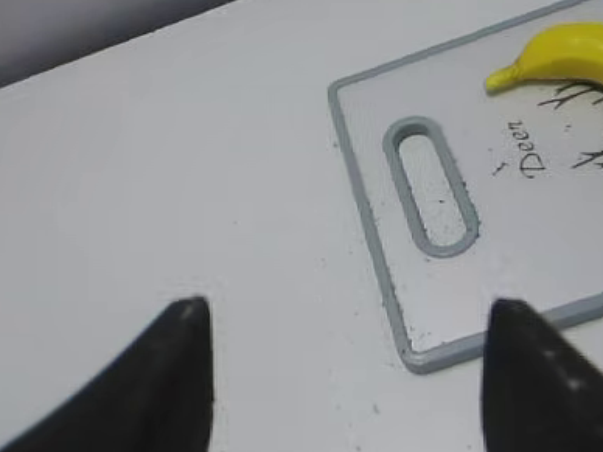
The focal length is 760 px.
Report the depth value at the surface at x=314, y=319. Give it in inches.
About 18in
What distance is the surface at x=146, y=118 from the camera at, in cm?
About 59cm
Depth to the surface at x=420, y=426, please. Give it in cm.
About 40cm
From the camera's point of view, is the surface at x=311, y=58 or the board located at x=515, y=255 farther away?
The surface at x=311, y=58
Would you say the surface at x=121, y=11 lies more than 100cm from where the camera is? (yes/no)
No
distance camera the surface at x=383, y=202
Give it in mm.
About 470mm
